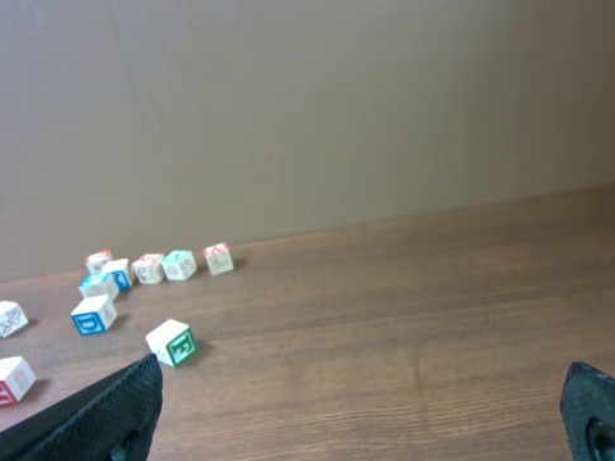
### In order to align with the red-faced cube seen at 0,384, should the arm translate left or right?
left

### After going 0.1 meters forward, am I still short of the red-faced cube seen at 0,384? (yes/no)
yes

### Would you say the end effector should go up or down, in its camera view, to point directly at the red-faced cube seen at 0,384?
down

